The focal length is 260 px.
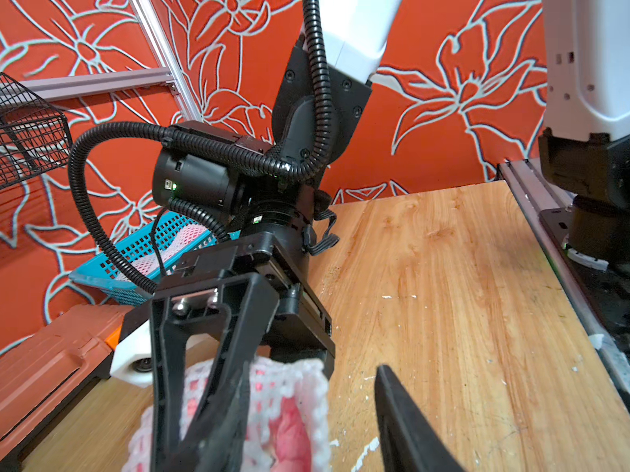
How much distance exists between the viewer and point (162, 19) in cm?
64.7

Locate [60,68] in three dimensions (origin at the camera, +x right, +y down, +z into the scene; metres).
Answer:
(-0.490, -0.301, 0.494)

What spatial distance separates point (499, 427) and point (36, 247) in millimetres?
684

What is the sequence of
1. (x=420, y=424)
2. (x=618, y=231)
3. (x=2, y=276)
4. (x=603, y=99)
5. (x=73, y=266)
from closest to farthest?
(x=420, y=424) → (x=603, y=99) → (x=618, y=231) → (x=2, y=276) → (x=73, y=266)

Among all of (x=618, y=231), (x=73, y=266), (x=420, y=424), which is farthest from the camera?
(x=73, y=266)

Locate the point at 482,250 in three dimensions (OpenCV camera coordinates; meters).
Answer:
(0.225, 0.018, 0.359)

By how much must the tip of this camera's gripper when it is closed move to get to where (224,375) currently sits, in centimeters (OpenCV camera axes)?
(-3.6, 0.5, 1.1)

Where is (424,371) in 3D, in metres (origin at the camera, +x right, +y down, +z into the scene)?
(0.102, 0.118, 0.252)

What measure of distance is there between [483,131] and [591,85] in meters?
0.373

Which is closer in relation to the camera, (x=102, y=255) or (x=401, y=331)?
(x=401, y=331)

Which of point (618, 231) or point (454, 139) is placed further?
point (454, 139)

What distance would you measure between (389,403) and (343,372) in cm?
21.8

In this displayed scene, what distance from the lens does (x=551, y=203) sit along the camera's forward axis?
402 millimetres

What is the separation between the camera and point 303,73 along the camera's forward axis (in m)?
0.168

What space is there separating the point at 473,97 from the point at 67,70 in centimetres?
79.9

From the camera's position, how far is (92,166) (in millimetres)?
538

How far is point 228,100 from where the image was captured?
698 millimetres

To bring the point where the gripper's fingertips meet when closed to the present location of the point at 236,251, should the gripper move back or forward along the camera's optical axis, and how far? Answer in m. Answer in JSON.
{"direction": "forward", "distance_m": 0.046}

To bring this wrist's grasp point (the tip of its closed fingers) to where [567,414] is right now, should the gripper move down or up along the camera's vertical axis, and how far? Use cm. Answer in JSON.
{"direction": "down", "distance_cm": 7.3}

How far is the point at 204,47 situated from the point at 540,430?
2.795ft

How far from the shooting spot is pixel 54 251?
0.480 m

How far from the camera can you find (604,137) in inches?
8.48

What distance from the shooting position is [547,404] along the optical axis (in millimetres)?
204

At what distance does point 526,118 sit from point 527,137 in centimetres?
3.5

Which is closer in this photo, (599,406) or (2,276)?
(599,406)

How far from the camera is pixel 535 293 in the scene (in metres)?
0.282

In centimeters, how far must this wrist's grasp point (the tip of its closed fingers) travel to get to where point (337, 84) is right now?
15.6
